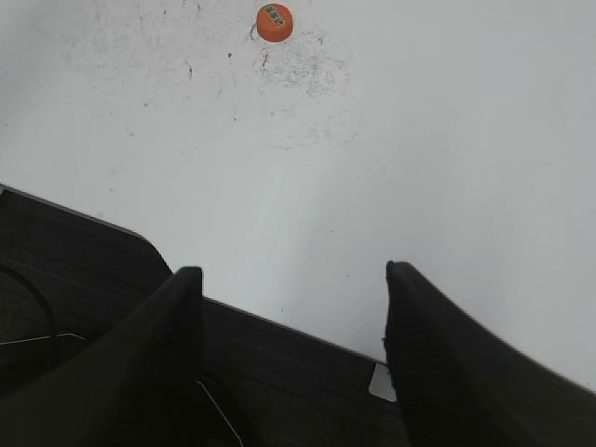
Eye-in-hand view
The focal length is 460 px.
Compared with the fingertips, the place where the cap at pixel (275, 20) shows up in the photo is higher.
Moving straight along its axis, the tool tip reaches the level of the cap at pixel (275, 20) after 11.7in.
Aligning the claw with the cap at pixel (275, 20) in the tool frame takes 0.4in left and 2.2in up.
